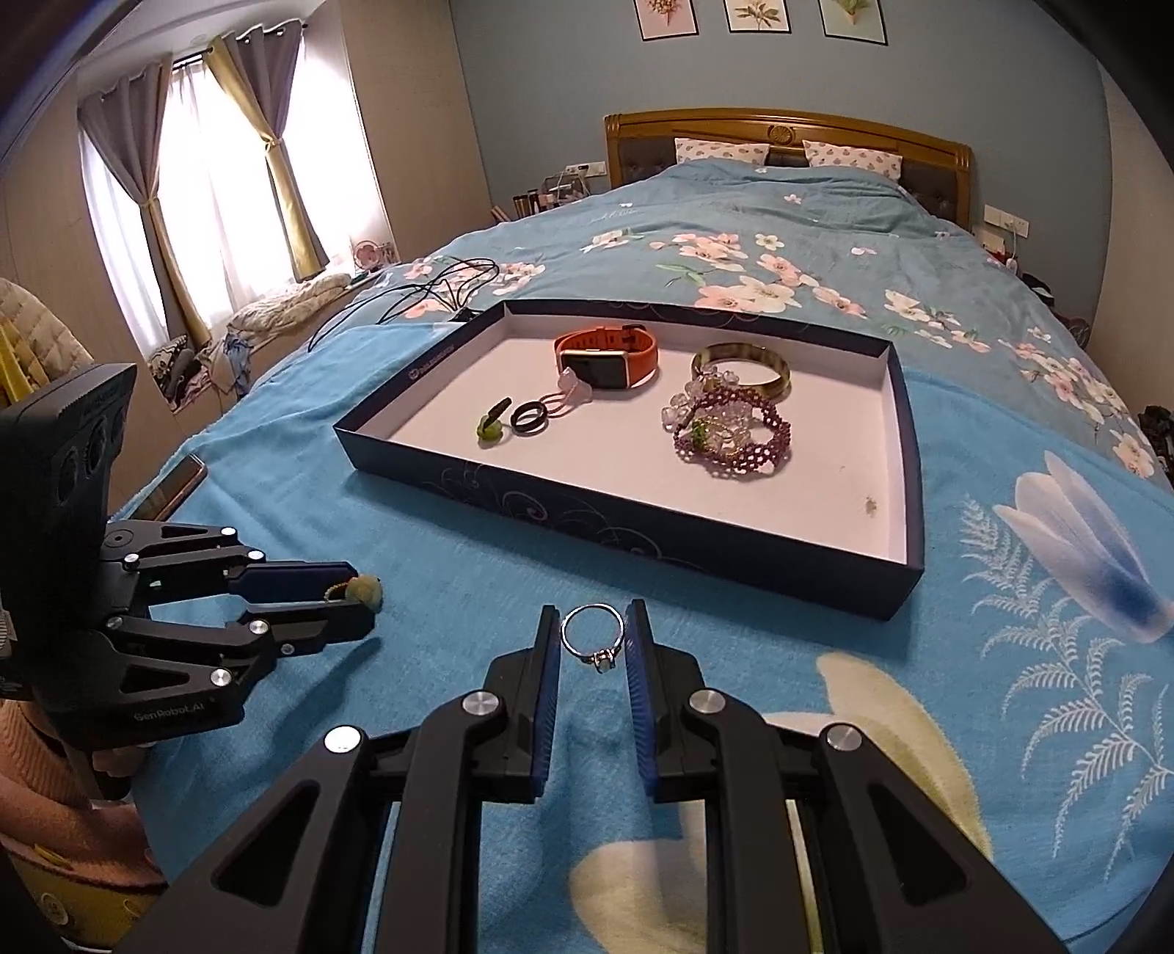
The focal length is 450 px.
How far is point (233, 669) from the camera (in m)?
0.105
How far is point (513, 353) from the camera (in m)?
0.330
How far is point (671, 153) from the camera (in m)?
1.645
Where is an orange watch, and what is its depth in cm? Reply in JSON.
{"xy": [613, 359], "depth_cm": 25.3}
